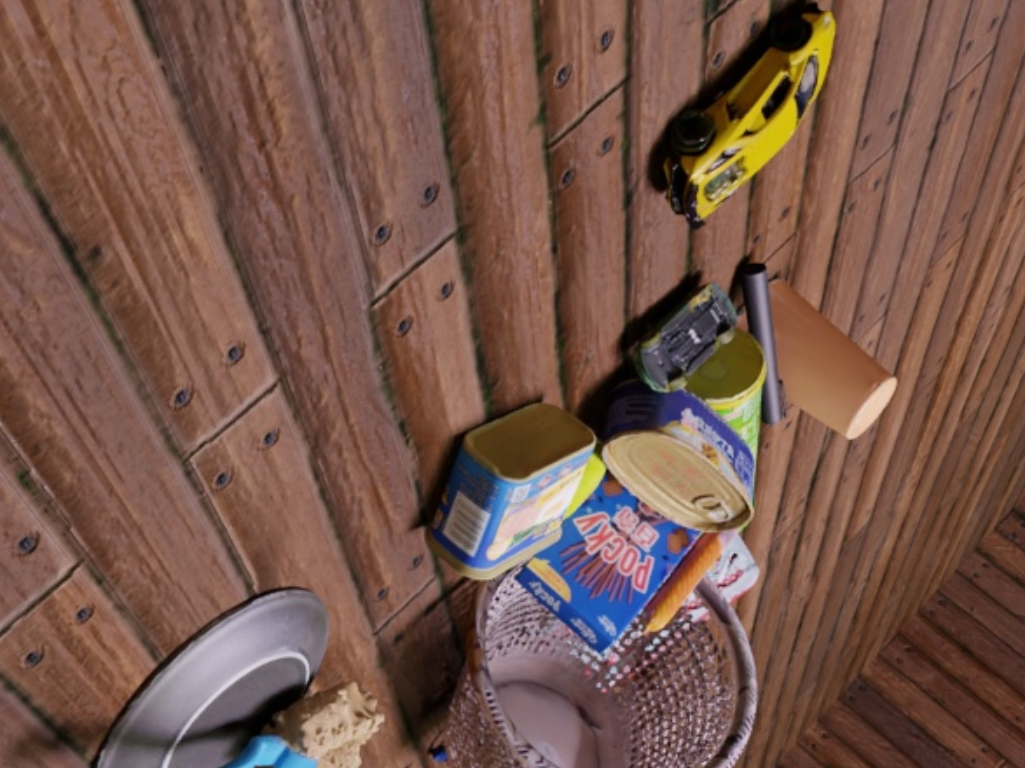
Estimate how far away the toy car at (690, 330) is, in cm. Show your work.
Edges: (642, 381), (731, 301)
Actual size across the view ≈ 8.2 cm
Size in the image = √((731 − 642)² + (381 − 301)²) = 120 px
Focal length ≈ 1600 px
Distance from the camera = focal length × actual size ÷ size in the image = 1600 × 8.2 ÷ 120 = 109.3 cm
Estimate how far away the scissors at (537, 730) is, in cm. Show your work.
Edges: (447, 715), (631, 743)
Actual size across the view ≈ 15.8 cm
Size in the image = √((631 − 447)² + (743 − 715)²) = 186 px
Distance from the camera = focal length × actual size ÷ size in the image = 1600 × 15.8 ÷ 186 = 135.9 cm
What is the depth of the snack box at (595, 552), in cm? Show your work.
Edges: (656, 512), (559, 620)
Actual size across the view ≈ 10.7 cm
Size in the image = √((656 − 559)² + (620 − 512)²) = 145 px
Distance from the camera = focal length × actual size ÷ size in the image = 1600 × 10.7 ÷ 145 = 118.1 cm
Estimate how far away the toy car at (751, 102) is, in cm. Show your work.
Edges: (835, 22), (665, 195)
Actual size across the view ≈ 14.5 cm
Size in the image = √((835 − 665)² + (195 − 22)²) = 243 px
Distance from the camera = focal length × actual size ÷ size in the image = 1600 × 14.5 ÷ 243 = 95.5 cm
